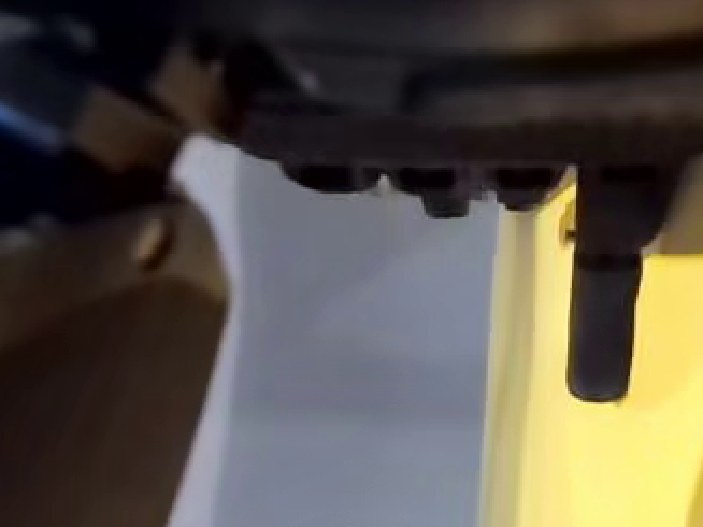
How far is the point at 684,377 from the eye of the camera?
10.0 cm

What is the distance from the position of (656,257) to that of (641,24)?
2.67 inches

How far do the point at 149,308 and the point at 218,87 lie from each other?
20 mm

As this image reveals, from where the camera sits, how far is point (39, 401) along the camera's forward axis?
1.88 inches

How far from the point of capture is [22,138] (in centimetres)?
5.0

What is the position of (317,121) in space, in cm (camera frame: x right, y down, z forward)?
(-0.3, -1.4, 6.4)

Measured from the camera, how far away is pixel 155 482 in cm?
6.2

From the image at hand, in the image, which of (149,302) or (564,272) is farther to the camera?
(564,272)

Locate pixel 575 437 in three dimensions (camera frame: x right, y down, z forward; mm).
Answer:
(56, 44, 154)

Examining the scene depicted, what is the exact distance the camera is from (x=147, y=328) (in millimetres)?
55

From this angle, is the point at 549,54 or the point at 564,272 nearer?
the point at 549,54

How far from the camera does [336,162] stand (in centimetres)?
7.1

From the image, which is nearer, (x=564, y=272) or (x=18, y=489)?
(x=18, y=489)

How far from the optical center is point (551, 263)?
0.640 feet

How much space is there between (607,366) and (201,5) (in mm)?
81

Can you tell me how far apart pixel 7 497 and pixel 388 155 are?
43 mm

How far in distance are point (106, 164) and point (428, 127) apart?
0.094 ft

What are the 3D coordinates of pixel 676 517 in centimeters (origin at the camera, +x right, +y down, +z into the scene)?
(5.4, 4.2, 10.0)

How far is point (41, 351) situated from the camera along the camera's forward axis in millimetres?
47

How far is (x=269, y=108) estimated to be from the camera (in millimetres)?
62
